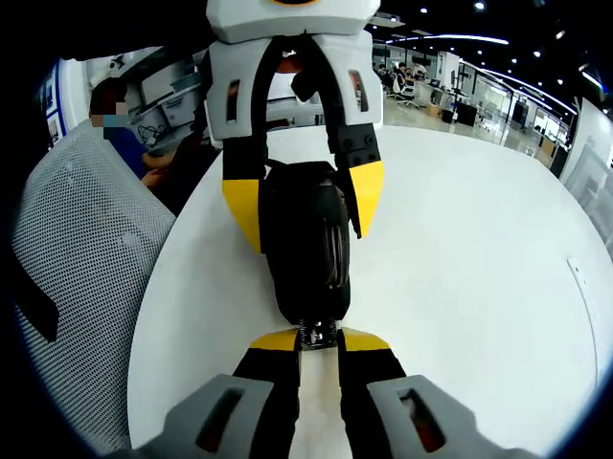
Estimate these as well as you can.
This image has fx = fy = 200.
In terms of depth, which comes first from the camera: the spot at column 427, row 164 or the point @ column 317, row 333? The point @ column 317, row 333, it seems.
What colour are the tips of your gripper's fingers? Yellow
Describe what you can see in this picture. Two grippers with yellow-tipped fingers are at a black object with a metal end above a white table, with a grey mesh chair and a person on the left and a large office in the background.
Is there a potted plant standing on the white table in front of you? No, there is no potted plant on the white table.
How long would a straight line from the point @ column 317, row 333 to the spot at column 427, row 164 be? ~0.302 m
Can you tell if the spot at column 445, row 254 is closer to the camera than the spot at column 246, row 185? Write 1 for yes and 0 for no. 0
